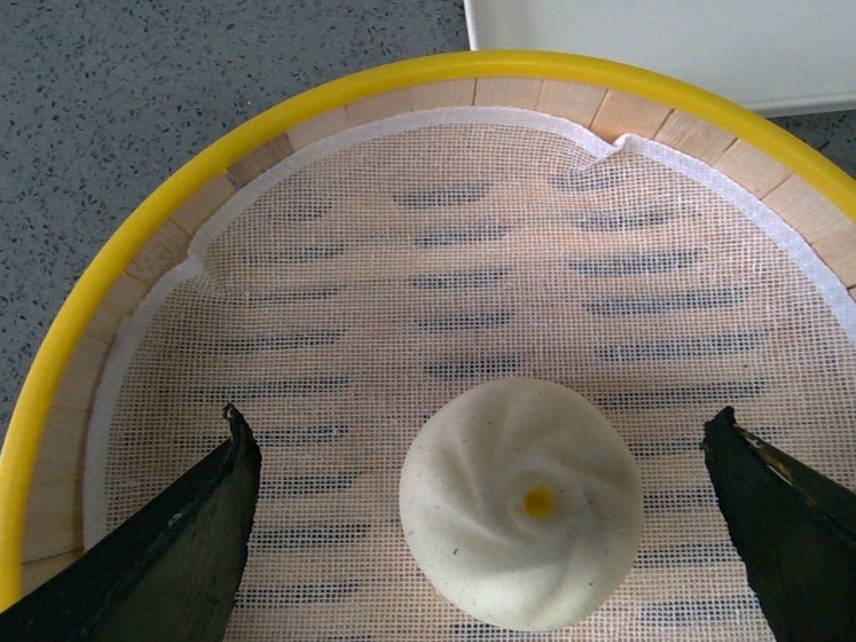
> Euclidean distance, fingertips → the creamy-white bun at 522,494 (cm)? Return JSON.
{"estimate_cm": 1.7}
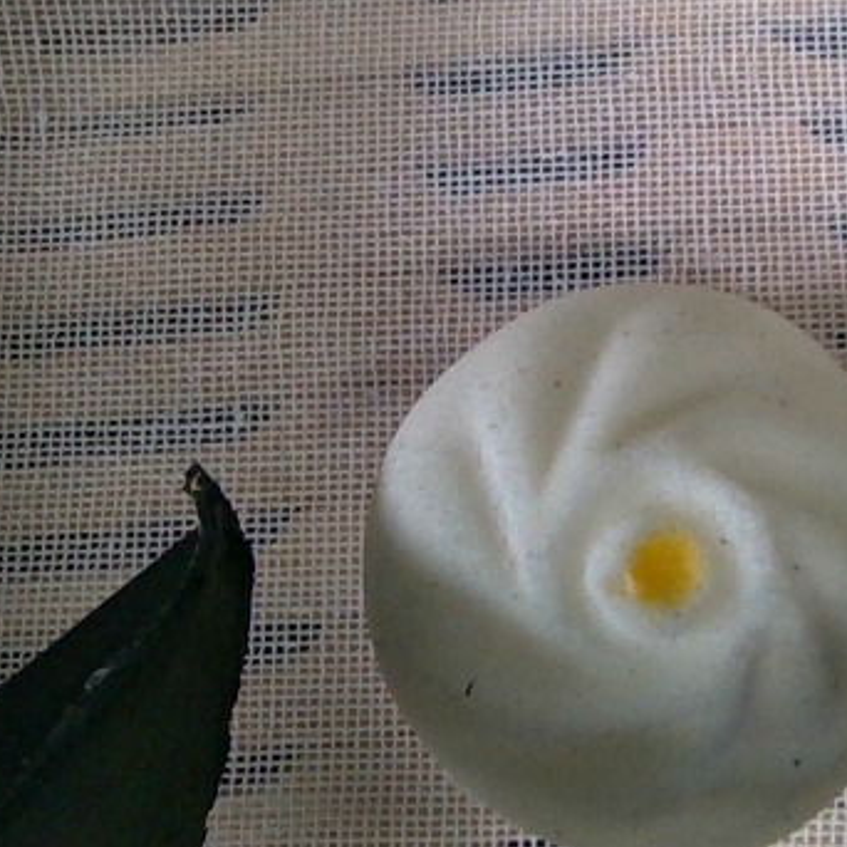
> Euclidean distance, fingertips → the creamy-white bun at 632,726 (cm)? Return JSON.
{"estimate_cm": 2.4}
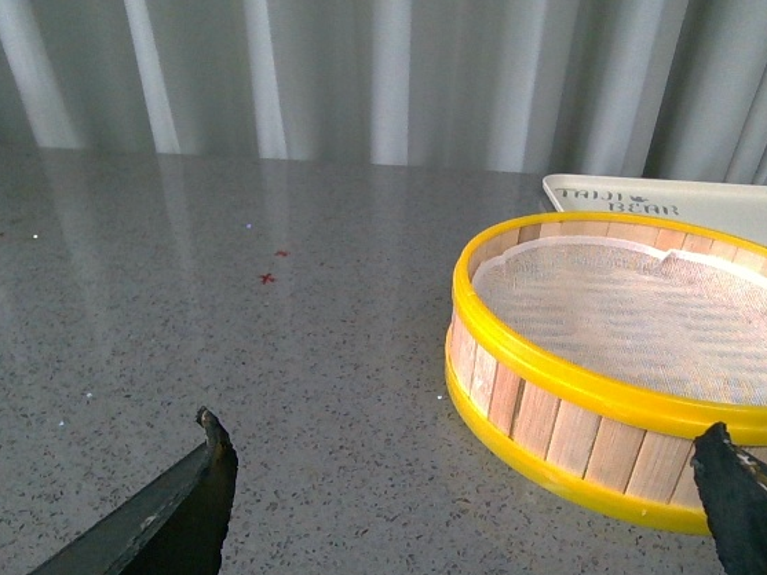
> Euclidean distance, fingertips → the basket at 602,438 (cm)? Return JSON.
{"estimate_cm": 14.6}
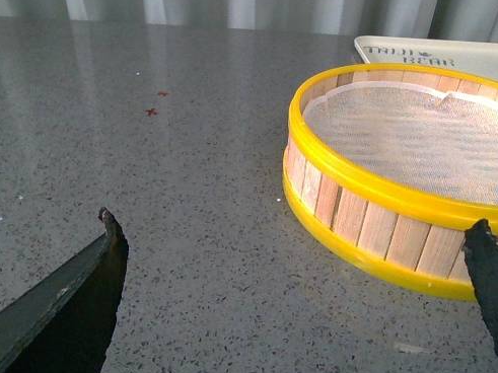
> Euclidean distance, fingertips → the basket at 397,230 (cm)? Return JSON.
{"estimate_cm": 14.6}
